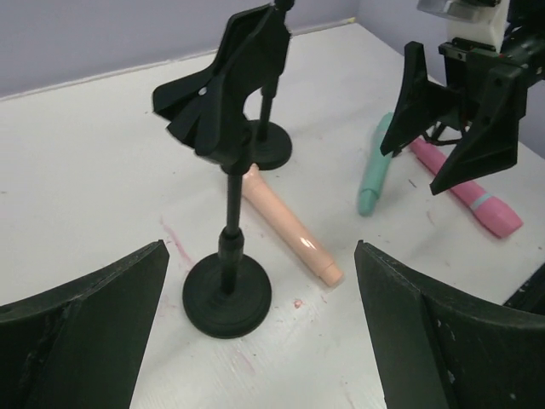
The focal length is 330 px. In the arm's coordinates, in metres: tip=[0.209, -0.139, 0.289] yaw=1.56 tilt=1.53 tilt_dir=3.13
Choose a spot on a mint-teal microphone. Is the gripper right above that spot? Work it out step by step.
Mint-teal microphone: at (375, 166)
Going straight down, the gripper lands at: (233, 375)
Offset right in the picture ≈ 0.208 m
Offset up in the picture ≈ 0.313 m
Picture right, in the arm's axes = (cos(yaw), sin(yaw)) = (cos(1.56), sin(1.56)) = (0.011, 1.000)
Picture up, in the arm's axes = (-sin(yaw), cos(yaw)) = (-1.000, 0.011)
Move = offset right · picture right + offset up · picture up = 0.208 · (0.011, 1.000) + 0.313 · (-1.000, 0.011) = (-0.311, 0.211) m
Target = tip + move = (0.209, -0.139) + (-0.311, 0.211) = (-0.102, 0.072) m
Length of the move = √((-0.311)² + 0.211²) = 0.376 m
Lined up (within 0.02 m)? 0.376 ≥ 0.02, so no
